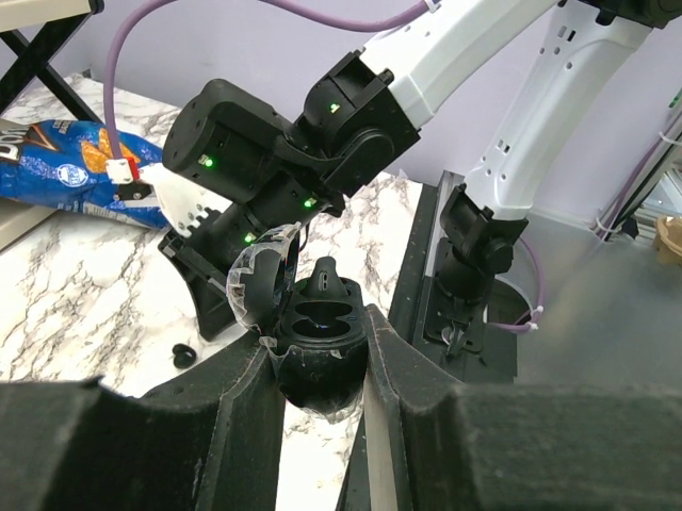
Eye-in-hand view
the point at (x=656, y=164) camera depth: 63.5 centimetres.
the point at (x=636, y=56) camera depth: 57.9 centimetres.
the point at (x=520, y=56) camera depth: 63.3 centimetres.
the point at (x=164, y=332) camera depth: 43.0 centimetres.
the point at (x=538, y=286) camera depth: 59.7 centimetres.
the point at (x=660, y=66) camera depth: 57.7 centimetres.
